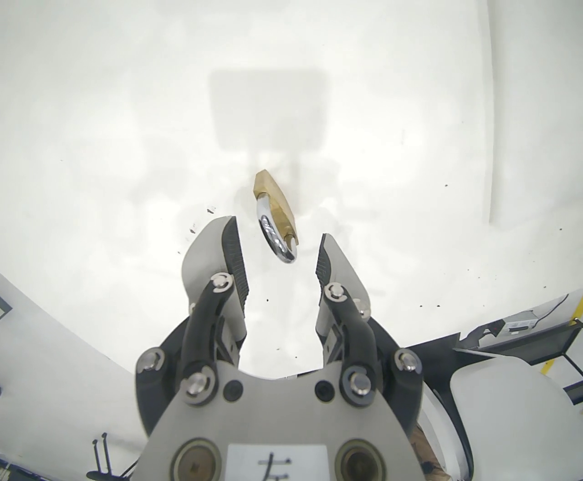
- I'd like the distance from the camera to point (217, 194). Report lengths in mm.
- 154 millimeters.
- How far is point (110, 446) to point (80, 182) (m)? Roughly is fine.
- 3.02 meters.
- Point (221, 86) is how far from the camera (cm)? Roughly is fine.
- 12 centimeters.
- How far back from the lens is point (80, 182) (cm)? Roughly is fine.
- 14 centimeters.
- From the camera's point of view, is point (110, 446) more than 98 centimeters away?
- Yep.
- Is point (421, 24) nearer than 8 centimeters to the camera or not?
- Nope.
